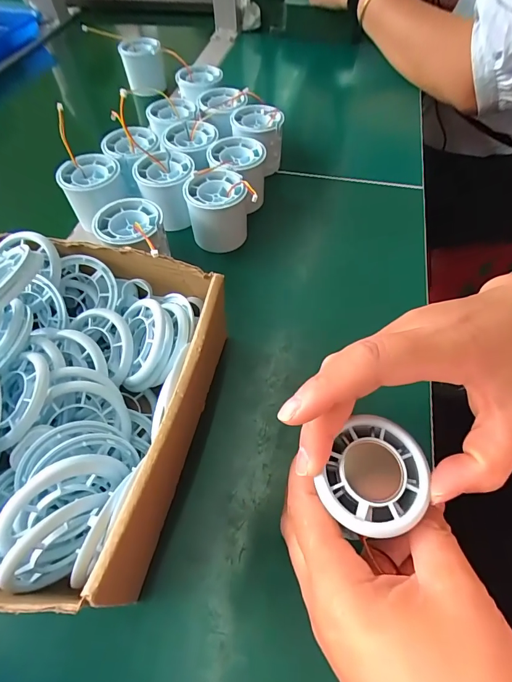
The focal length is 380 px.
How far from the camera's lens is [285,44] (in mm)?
640

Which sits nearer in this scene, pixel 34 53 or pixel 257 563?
pixel 257 563

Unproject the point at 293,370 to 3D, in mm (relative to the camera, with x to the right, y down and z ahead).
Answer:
(28, 22, 285)

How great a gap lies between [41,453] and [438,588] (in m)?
0.194

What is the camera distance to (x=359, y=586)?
0.509 ft

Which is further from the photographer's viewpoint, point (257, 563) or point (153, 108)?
point (153, 108)

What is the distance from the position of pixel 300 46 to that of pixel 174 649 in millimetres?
781

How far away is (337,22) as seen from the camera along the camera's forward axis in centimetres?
56.9

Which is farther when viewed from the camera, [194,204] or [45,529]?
[194,204]

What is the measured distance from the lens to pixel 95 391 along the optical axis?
0.219 metres

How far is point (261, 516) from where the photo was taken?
0.754 feet

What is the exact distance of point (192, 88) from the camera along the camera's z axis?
43.8cm

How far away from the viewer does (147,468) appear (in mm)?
173

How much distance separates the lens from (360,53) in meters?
0.608

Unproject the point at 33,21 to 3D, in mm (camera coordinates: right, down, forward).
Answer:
(-391, -559, 660)

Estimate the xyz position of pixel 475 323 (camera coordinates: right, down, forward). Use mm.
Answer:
(98, -8, 168)

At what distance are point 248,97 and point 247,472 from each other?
38.3cm

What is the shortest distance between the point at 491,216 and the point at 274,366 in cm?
58.8

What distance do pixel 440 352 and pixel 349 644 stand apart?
0.395 ft

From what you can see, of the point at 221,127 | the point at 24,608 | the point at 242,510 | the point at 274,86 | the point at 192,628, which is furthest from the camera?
the point at 274,86

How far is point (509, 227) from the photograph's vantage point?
67.9 centimetres

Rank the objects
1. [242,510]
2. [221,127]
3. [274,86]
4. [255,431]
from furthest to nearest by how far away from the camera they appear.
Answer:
1. [274,86]
2. [221,127]
3. [255,431]
4. [242,510]

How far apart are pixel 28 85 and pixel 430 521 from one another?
0.943m
